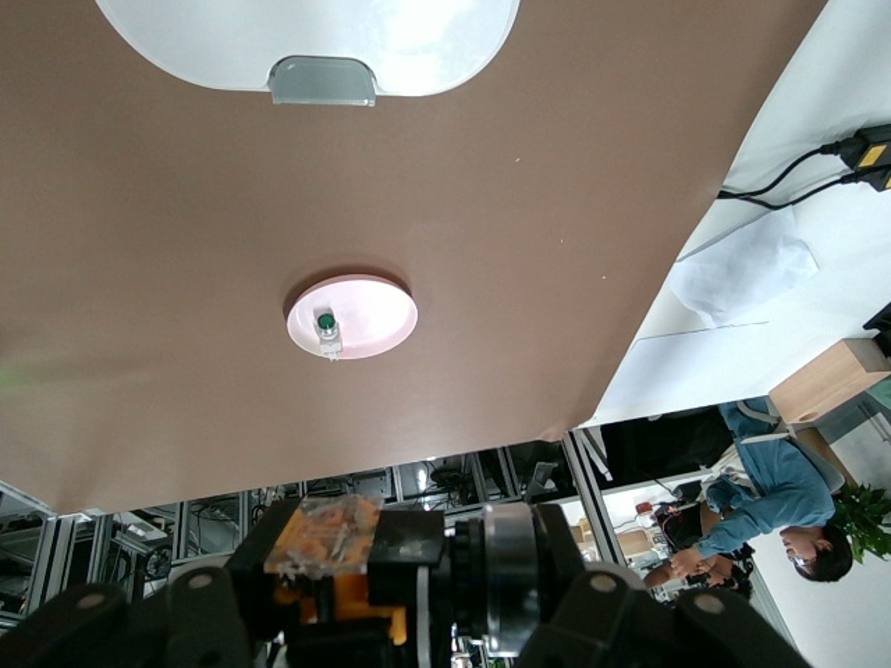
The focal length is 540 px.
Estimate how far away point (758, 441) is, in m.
2.088
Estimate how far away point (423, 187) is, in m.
0.613
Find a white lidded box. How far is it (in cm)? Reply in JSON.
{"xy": [308, 34], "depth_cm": 30.8}
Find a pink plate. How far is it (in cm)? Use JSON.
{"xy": [373, 315], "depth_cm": 77.2}
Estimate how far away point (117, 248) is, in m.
0.596
